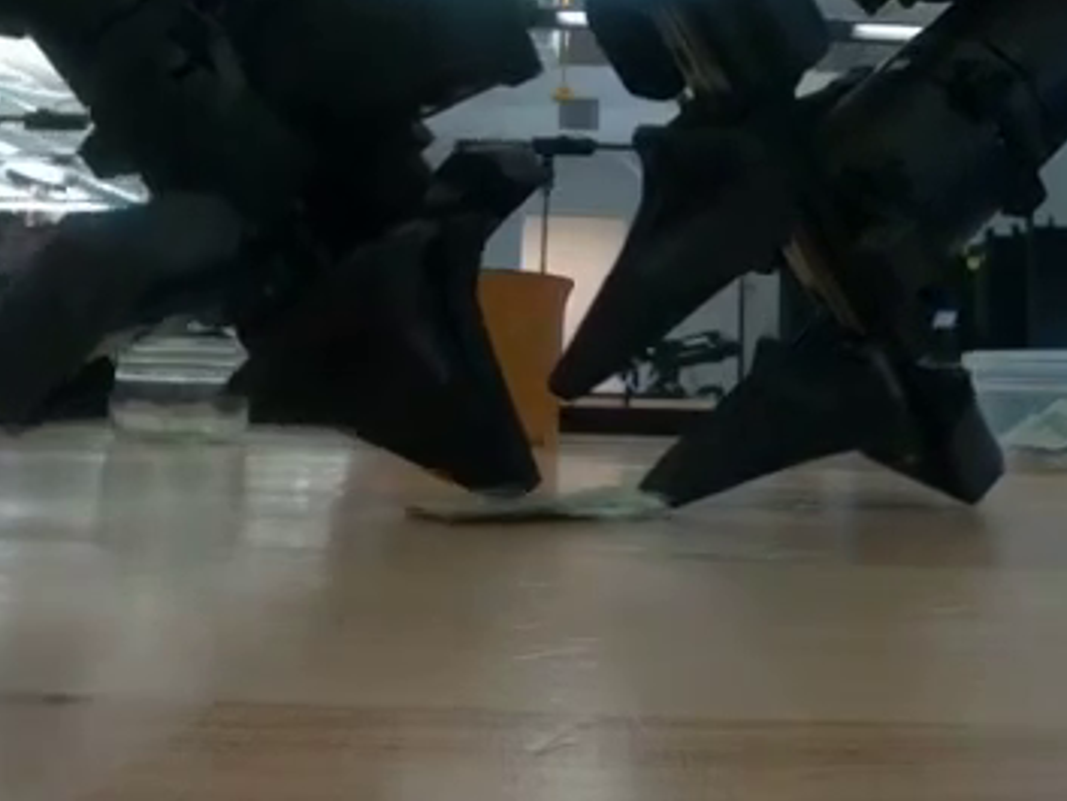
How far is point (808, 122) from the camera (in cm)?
24.9
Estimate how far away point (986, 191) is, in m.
0.280
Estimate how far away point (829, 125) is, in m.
0.282
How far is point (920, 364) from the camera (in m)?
0.309
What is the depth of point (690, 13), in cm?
25.0
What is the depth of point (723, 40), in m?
0.230
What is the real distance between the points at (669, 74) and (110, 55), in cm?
14.6
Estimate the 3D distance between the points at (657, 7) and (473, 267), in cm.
9.1
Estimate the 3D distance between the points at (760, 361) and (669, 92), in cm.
8.8
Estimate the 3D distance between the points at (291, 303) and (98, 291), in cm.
6.0
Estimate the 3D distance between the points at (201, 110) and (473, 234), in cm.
7.6
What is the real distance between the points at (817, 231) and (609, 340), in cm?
7.6
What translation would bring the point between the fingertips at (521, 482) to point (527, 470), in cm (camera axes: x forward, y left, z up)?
-0.3, -0.2, 0.4
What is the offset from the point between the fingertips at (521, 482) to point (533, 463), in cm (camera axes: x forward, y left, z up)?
0.0, -0.3, 0.5
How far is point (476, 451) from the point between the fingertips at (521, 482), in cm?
1.6
